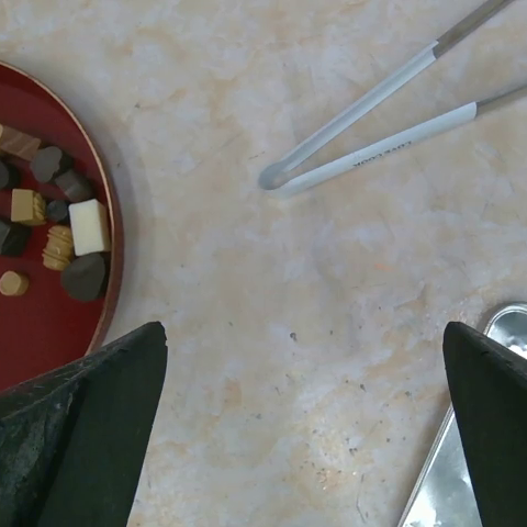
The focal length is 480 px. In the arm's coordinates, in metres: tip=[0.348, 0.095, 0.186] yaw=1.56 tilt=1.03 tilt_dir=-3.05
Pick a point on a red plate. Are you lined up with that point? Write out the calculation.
Red plate: pixel (37, 329)
Spot straight below the gripper: (351, 336)
Gap right in the picture ≈ -0.227 m
Gap up in the picture ≈ 0.003 m
Picture right, in the arm's axes = (cos(yaw), sin(yaw)) = (cos(1.56), sin(1.56)) = (0.011, 1.000)
Picture up, in the arm's axes = (-sin(yaw), cos(yaw)) = (-1.000, 0.011)
Move = gap right × picture right + gap up × picture up = -0.227 × (0.011, 1.000) + 0.003 × (-1.000, 0.011) = (-0.005, -0.227) m
Goal = tip + move = (0.348, 0.095) + (-0.005, -0.227) = (0.343, -0.132) m
Distance to move = √((-0.005)² + (-0.227)²) = 0.227 m
Lined up (within 0.02 m)? 0.227 ≥ 0.02, so no
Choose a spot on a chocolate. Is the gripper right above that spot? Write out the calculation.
Chocolate: pixel (86, 275)
Spot straight below the gripper: (351, 336)
Gap right in the picture ≈ -0.177 m
Gap up in the picture ≈ 0.039 m
Picture right, in the arm's axes = (cos(yaw), sin(yaw)) = (cos(1.56), sin(1.56)) = (0.011, 1.000)
Picture up, in the arm's axes = (-sin(yaw), cos(yaw)) = (-1.000, 0.011)
Move = gap right × picture right + gap up × picture up = -0.177 × (0.011, 1.000) + 0.039 × (-1.000, 0.011) = (-0.041, -0.177) m
Goal = tip + move = (0.348, 0.095) + (-0.041, -0.177) = (0.307, -0.082) m
Distance to move = √((-0.041)² + (-0.177)²) = 0.182 m
Lined up (within 0.02 m)? 0.182 ≥ 0.02, so no
